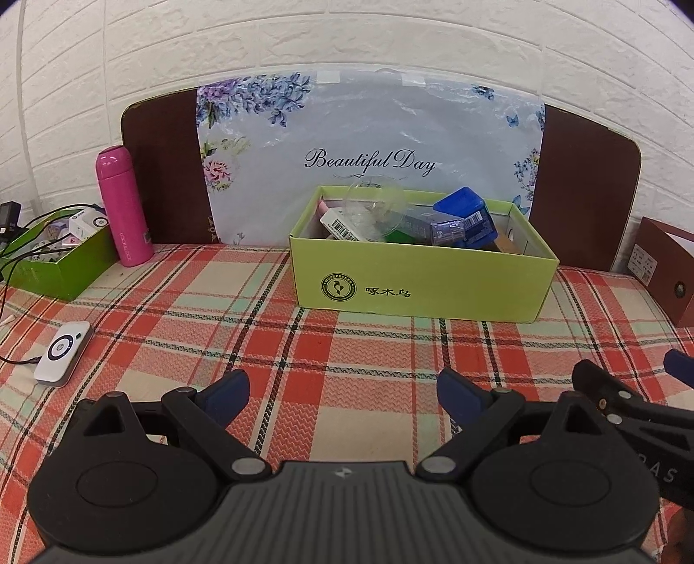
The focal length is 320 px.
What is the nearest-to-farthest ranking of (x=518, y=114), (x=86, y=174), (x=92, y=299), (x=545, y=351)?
(x=545, y=351), (x=518, y=114), (x=92, y=299), (x=86, y=174)

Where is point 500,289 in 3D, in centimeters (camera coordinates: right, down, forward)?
(16.0, -0.4, 29.9)

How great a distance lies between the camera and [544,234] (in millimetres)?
414

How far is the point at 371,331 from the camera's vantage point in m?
0.321

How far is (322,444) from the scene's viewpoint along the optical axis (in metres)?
0.226

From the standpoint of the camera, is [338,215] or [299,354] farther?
[338,215]

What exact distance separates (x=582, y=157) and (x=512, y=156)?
120mm

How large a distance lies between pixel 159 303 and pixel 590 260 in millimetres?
651

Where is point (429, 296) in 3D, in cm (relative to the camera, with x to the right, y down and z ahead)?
(8.8, 0.3, 31.8)

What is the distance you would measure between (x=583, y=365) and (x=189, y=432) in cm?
18.7

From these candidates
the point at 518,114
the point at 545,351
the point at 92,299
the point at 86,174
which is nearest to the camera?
the point at 545,351

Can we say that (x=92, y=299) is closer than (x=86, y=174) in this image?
Yes

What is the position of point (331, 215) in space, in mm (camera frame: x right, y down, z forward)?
(-11, -81, 330)

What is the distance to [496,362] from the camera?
284mm

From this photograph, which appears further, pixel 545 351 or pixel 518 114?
pixel 518 114

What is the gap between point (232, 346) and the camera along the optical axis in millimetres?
303

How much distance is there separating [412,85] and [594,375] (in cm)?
36.1

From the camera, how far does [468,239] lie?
13.20 inches

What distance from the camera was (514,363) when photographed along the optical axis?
28.2cm

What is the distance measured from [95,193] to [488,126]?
2.244ft

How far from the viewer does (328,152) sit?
0.390 metres

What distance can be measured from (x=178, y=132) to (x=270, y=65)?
0.165m

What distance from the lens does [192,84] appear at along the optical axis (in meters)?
0.360
